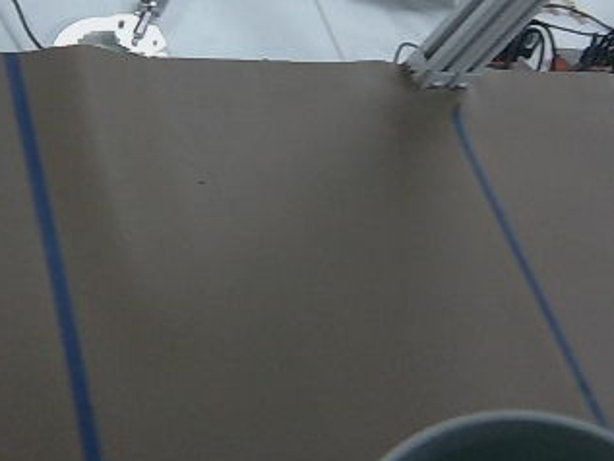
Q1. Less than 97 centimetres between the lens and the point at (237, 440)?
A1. yes

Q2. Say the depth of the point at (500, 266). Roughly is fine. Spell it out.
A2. seventy-five centimetres

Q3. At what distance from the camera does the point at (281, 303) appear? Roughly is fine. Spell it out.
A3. sixty-two centimetres

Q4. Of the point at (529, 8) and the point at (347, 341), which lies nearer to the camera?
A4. the point at (347, 341)

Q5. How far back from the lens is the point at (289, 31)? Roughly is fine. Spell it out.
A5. ninety-four centimetres

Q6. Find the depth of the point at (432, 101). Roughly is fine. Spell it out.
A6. eighty-two centimetres

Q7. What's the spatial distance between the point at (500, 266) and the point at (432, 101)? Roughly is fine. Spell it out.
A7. seventeen centimetres

